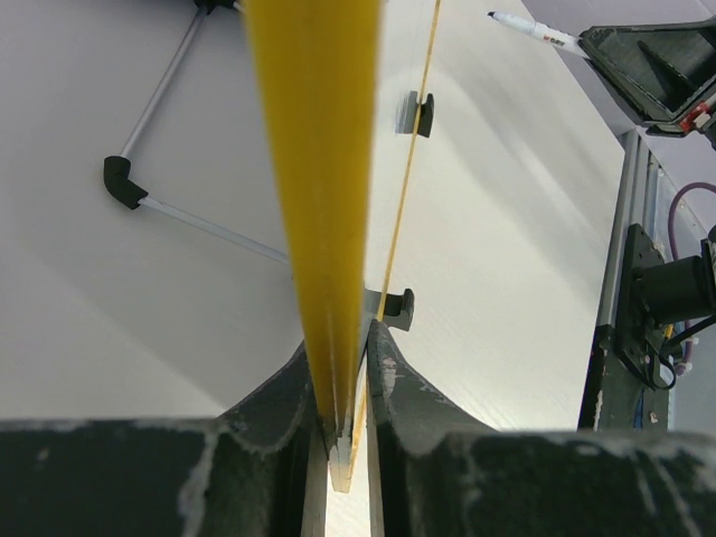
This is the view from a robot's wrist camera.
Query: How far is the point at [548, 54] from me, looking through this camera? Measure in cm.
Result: ~57.5 centimeters
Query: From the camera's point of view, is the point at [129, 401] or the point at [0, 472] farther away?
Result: the point at [129, 401]
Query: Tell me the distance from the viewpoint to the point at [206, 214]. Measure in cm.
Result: ~24.0 centimeters
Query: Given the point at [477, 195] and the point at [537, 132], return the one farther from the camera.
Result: the point at [537, 132]
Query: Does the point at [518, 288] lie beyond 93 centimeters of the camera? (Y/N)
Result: N
